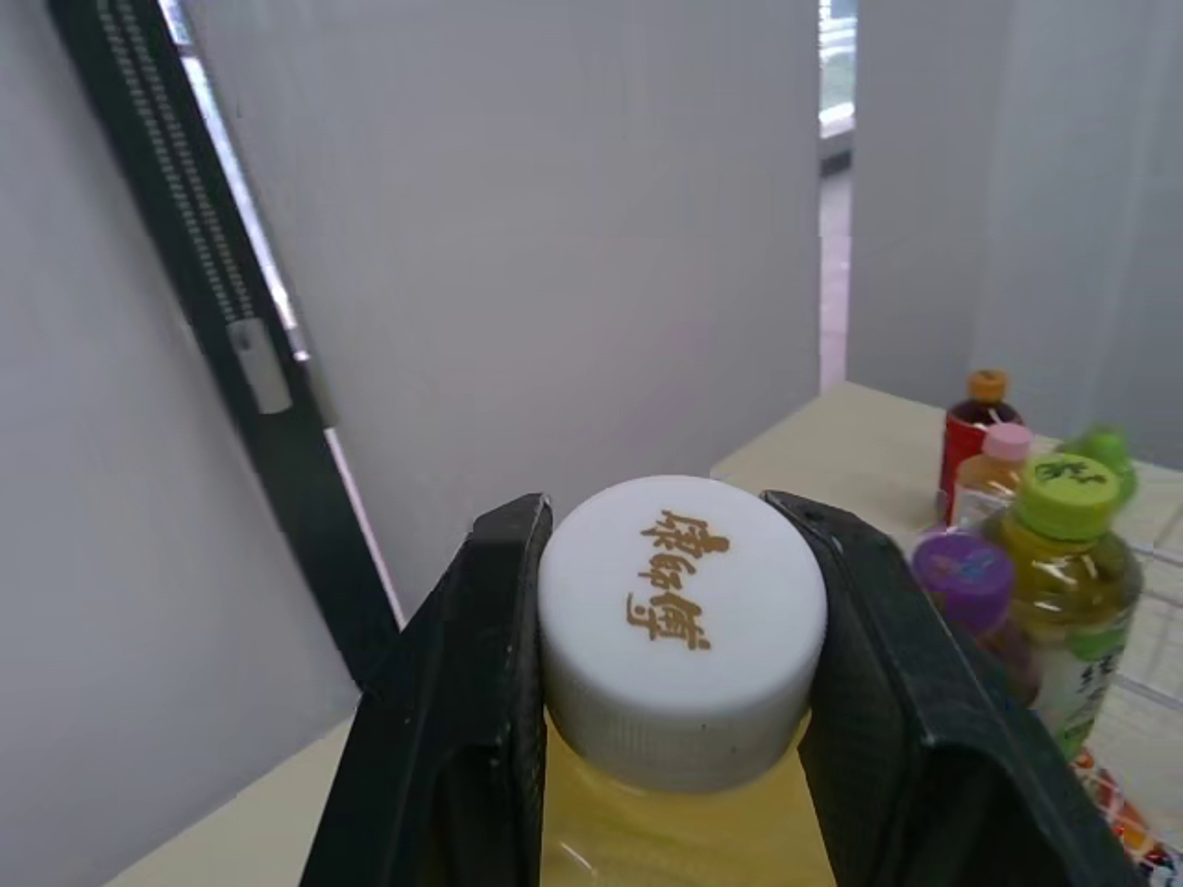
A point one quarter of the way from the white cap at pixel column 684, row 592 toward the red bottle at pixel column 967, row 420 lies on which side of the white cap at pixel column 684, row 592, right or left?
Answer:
right
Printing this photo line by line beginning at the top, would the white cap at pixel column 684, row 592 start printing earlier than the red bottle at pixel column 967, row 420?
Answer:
no
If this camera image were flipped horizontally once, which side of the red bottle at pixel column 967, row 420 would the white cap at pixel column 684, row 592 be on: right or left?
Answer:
right
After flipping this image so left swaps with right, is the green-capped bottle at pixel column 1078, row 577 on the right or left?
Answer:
left
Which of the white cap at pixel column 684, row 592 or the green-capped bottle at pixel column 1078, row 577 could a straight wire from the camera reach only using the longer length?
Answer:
the green-capped bottle
